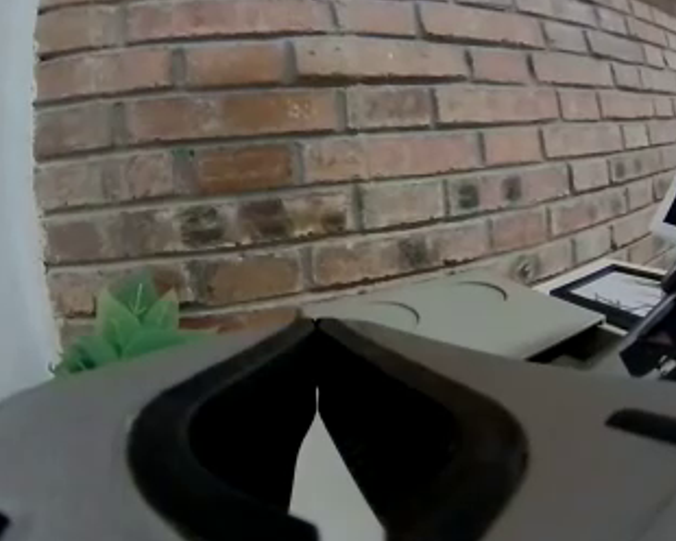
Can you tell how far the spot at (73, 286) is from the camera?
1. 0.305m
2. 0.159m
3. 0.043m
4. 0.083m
1
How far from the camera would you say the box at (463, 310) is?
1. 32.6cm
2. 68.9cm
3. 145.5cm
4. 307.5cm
1
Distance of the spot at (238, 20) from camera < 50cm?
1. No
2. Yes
2
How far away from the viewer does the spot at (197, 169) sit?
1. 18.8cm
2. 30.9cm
2
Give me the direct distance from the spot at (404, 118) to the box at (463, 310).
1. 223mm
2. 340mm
1
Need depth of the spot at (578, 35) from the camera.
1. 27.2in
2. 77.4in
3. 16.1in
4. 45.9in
3
